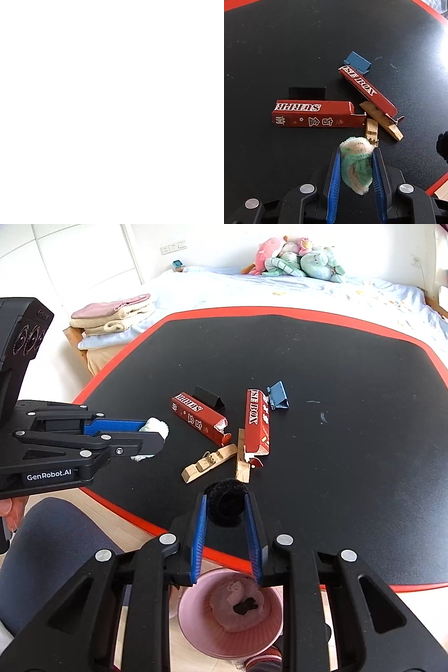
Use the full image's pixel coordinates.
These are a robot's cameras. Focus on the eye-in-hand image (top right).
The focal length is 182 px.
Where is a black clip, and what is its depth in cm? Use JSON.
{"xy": [307, 91], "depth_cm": 18.3}
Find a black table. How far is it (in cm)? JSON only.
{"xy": [236, 57], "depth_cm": 20.8}
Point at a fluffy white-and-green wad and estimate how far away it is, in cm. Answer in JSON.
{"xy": [356, 164], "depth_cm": 11.4}
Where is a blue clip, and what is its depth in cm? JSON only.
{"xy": [358, 62], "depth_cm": 23.0}
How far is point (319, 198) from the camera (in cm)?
7.5
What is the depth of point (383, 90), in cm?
22.6
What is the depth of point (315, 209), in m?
0.069
